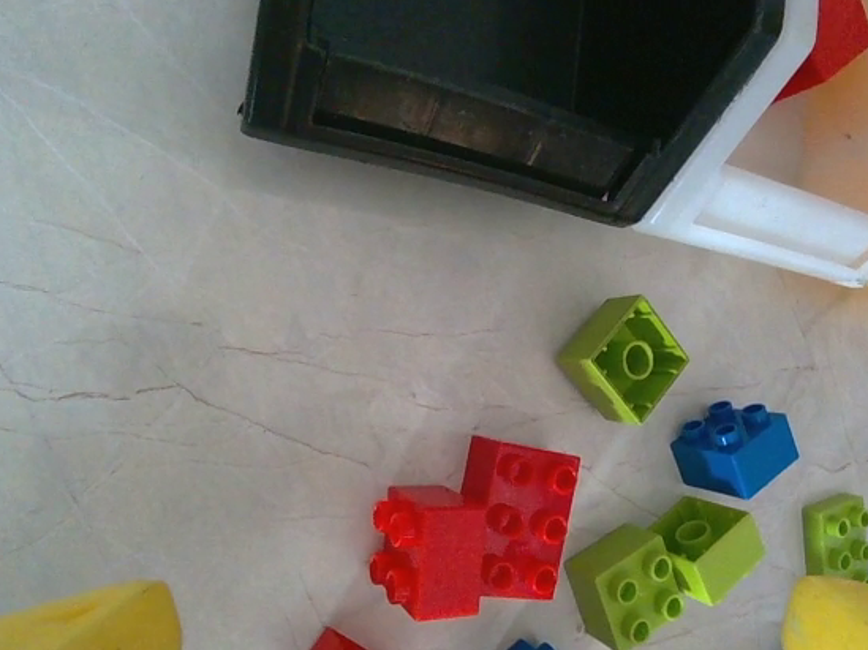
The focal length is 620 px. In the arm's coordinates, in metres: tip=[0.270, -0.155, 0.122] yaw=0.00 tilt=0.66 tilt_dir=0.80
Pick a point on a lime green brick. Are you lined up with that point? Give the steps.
Lime green brick: at (622, 358)
Where the gripper would land if it went straight down: (311, 496)
Offset right in the image ≈ 0.098 m
Offset up in the image ≈ 0.041 m
Image right, in the arm's axes = (cos(yaw), sin(yaw)) = (cos(0.00), sin(0.00)) = (1.000, 0.000)
Image up, in the arm's axes = (-sin(yaw), cos(yaw)) = (0.000, 1.000)
Move = offset right × image right + offset up × image up = 0.098 × (1.000, 0.000) + 0.041 × (0.000, 1.000) = (0.098, 0.041) m
New position = tip + move = (0.270, -0.155) + (0.098, 0.041) = (0.368, -0.114) m
Length of the move = √(0.098² + 0.041²) = 0.106 m
Lined up (within 0.02 m)? 0.106 ≥ 0.02, so no
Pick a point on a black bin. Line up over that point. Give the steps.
Black bin: at (475, 109)
Where the gripper would land if it went straight down: (311, 496)
Offset right in the image ≈ 0.032 m
Offset up in the image ≈ 0.104 m
Image right, in the arm's axes = (cos(yaw), sin(yaw)) = (cos(0.00), sin(0.00)) = (1.000, 0.000)
Image up, in the arm's axes = (-sin(yaw), cos(yaw)) = (0.000, 1.000)
Move = offset right × image right + offset up × image up = 0.032 × (1.000, 0.000) + 0.104 × (0.000, 1.000) = (0.032, 0.104) m
New position = tip + move = (0.270, -0.155) + (0.032, 0.104) = (0.302, -0.051) m
Length of the move = √(0.032² + 0.104²) = 0.109 m
Lined up before moving (within 0.02 m)? 0.109 ≥ 0.02, so no
